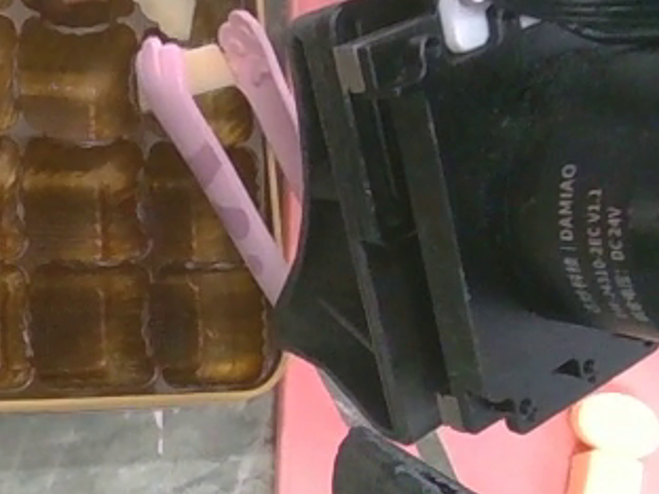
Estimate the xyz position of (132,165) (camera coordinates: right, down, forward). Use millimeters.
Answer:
(-74, -31, 340)

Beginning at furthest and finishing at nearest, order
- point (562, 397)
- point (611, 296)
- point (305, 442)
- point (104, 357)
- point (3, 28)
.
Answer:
1. point (305, 442)
2. point (104, 357)
3. point (3, 28)
4. point (562, 397)
5. point (611, 296)

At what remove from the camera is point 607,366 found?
0.738 ft

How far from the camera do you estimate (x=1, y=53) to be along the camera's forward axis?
32.1cm

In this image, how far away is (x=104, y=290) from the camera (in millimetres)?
338

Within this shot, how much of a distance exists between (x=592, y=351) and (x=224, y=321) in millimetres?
158

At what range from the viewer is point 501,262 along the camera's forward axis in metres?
0.196

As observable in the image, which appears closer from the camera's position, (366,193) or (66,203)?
(366,193)

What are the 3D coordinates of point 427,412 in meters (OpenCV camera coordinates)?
(0.022, 0.039, 0.222)

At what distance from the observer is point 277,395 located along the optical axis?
0.373 meters

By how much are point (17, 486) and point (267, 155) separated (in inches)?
6.04

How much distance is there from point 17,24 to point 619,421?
0.986ft

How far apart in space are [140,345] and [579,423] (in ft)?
0.659

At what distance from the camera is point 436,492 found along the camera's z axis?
4.43 inches

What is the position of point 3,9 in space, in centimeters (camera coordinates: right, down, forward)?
(-11.1, -8.2, 30.4)

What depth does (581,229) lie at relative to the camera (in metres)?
0.177

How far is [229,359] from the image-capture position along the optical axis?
1.121ft

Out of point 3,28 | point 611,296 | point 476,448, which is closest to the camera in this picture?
point 611,296

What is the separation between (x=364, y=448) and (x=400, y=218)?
78mm

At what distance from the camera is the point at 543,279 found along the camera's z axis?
0.191 m

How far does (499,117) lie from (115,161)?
0.184m

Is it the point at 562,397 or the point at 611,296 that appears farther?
the point at 562,397
